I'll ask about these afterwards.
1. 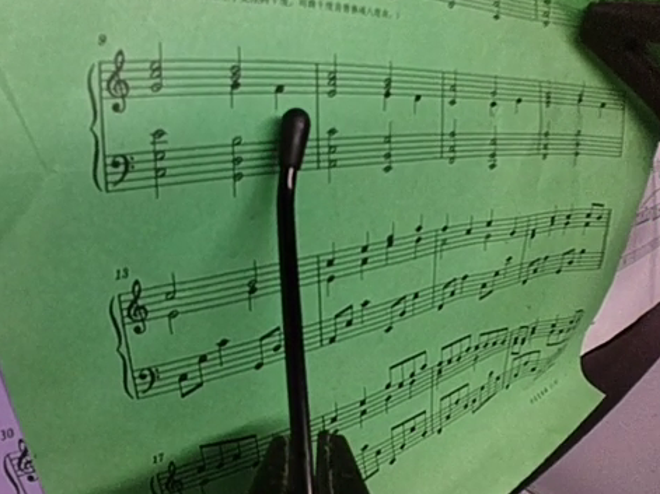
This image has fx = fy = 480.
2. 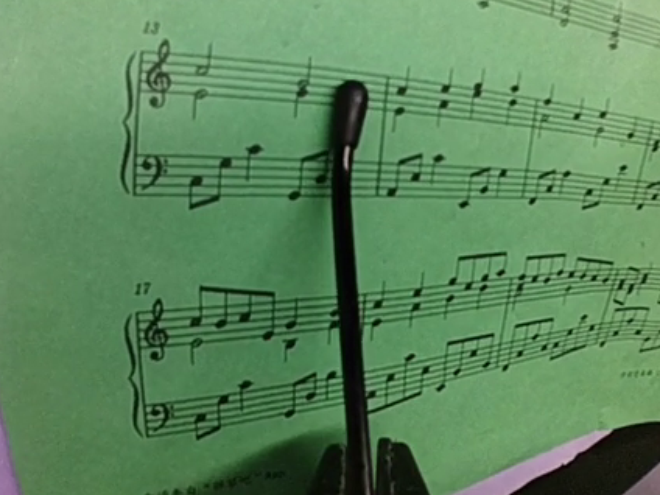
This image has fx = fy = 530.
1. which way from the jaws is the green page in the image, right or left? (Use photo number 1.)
left
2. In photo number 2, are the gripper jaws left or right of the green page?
left
